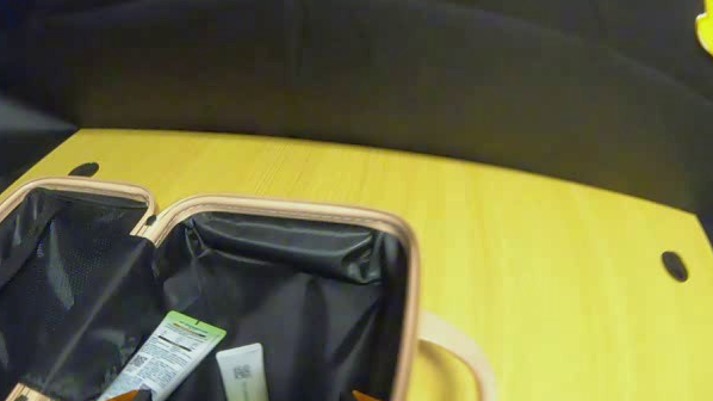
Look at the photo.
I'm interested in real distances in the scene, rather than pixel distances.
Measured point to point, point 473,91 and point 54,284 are 19.8 inches apart.
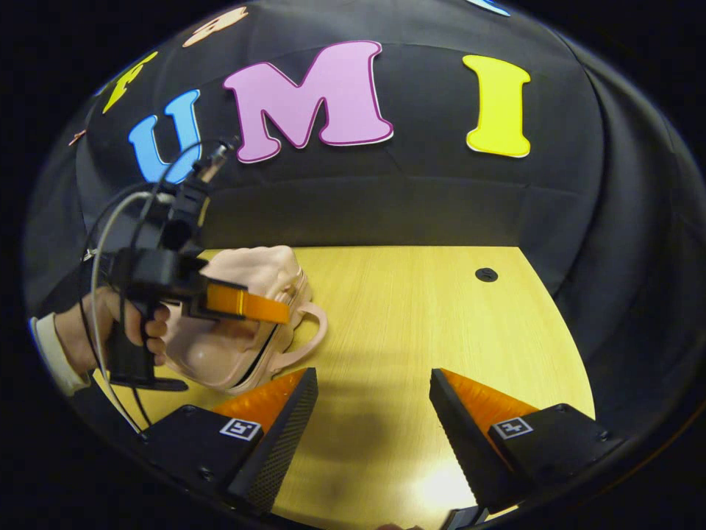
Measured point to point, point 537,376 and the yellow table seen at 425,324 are 9.2 inches apart.
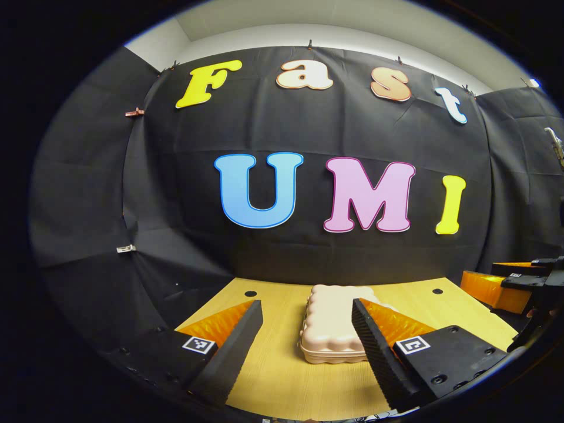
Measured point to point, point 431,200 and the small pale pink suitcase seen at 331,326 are 25.2 inches apart.
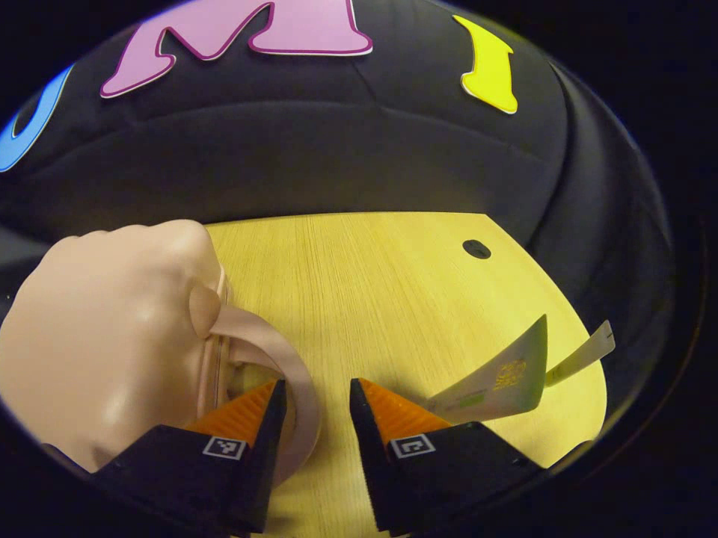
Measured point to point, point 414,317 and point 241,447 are 8.8 inches apart.
